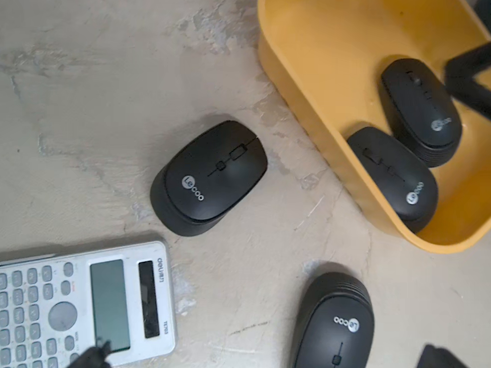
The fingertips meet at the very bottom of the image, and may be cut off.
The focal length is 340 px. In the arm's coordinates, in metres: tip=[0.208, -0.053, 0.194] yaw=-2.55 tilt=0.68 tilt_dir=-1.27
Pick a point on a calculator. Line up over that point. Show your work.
Calculator: pixel (34, 324)
Going straight down, the gripper lands at: (224, 283)
Gap right in the picture ≈ -0.127 m
Gap up in the picture ≈ -0.019 m
Picture right, in the arm's axes = (cos(yaw), sin(yaw)) = (cos(-2.55), sin(-2.55)) = (-0.830, -0.558)
Picture up, in the arm's axes = (-sin(yaw), cos(yaw)) = (0.558, -0.830)
Move = gap right · picture right + gap up · picture up = -0.127 · (-0.830, -0.558) + (-0.019) · (0.558, -0.830) = (0.095, 0.087) m
Target = tip + move = (0.208, -0.053) + (0.095, 0.087) = (0.303, 0.034) m
Distance to move = √(0.095² + 0.087²) = 0.129 m
Lined up already (within 0.02 m)? 0.129 ≥ 0.02, so no
